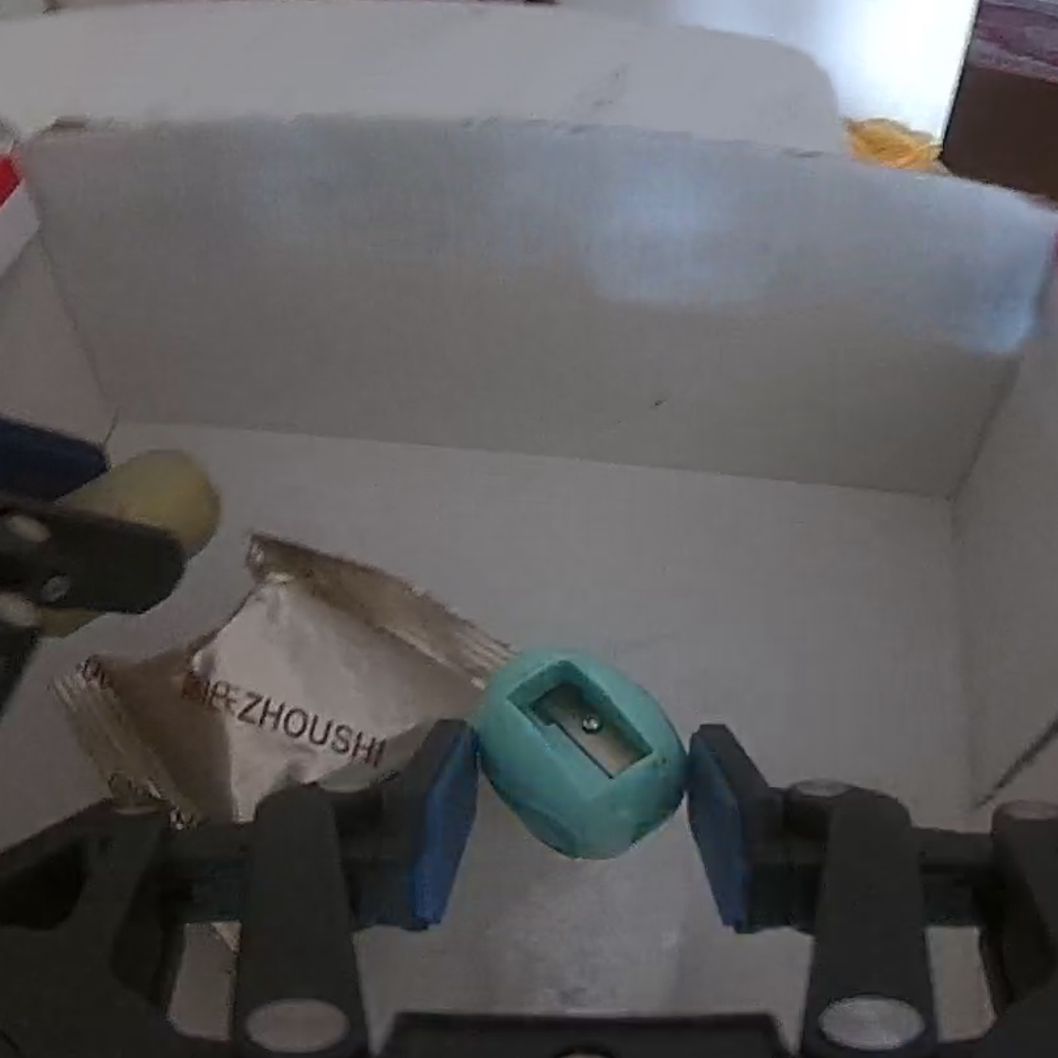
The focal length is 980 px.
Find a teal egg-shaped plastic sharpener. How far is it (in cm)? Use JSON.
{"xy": [576, 744], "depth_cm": 14.3}
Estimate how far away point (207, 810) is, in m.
0.185
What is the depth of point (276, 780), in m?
0.187
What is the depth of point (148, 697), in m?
0.194
